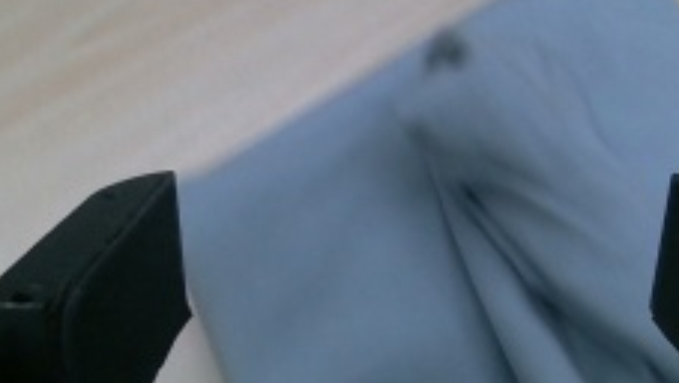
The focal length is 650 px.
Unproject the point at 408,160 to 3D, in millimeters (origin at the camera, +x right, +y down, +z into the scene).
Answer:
(20, -9, 191)

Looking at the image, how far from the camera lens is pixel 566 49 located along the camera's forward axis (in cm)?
20.8

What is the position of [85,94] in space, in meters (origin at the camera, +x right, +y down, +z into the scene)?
(-0.079, -0.030, 0.205)

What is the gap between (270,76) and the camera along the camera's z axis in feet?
0.68

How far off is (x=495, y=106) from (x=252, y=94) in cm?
7.5

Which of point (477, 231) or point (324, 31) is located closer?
point (477, 231)

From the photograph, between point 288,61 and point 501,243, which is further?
point 288,61

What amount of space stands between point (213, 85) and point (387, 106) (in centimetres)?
5.5

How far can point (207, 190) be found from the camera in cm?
18.8

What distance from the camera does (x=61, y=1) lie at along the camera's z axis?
22.2 centimetres

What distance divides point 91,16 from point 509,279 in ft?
0.52

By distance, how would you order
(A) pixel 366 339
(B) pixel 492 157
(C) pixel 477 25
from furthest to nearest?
(C) pixel 477 25 → (B) pixel 492 157 → (A) pixel 366 339

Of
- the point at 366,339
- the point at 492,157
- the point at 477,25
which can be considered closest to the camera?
the point at 366,339

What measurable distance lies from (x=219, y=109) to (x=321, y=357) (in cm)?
8.3

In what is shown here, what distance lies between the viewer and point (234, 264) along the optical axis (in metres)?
0.18

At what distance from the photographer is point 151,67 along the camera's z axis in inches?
8.25

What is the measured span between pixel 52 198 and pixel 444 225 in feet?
0.37

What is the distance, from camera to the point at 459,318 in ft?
0.56

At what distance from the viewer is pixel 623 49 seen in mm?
208

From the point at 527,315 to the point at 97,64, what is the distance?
153 millimetres

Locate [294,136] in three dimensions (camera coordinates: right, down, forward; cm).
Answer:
(-1.3, -1.6, 19.3)

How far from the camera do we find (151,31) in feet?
0.71

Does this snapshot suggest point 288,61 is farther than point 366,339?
Yes
